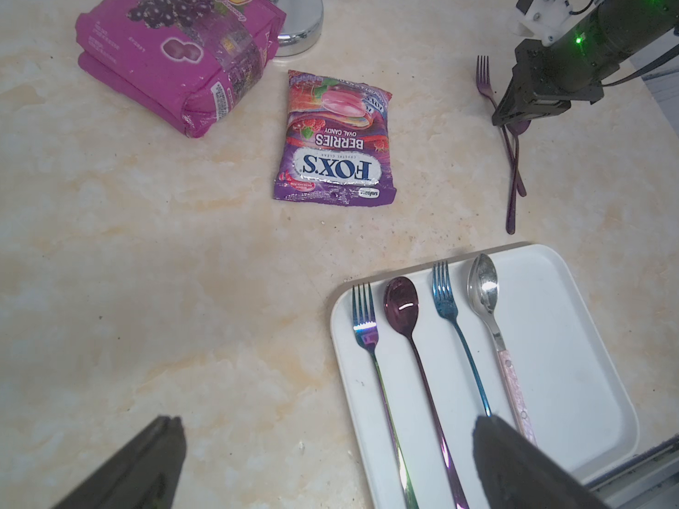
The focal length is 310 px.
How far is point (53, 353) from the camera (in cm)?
24.0
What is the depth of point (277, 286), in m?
0.294
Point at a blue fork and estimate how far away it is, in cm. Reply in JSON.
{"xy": [441, 285], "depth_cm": 32.7}
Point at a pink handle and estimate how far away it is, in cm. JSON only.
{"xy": [508, 373], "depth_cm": 31.1}
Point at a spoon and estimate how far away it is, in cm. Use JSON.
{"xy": [401, 296], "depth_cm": 29.7}
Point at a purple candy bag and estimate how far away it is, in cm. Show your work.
Location: (336, 156)
Opposite edges: (333, 204), (348, 81)
Size in pixels = sqrt((348 - 333)^2 + (204 - 81)^2) = 124 px
Actual size ≈ 13.7 cm
Depth = focal length * actual size / size in pixels = 310 * 13.7 / 124 = 34.2 cm
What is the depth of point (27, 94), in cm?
30.0
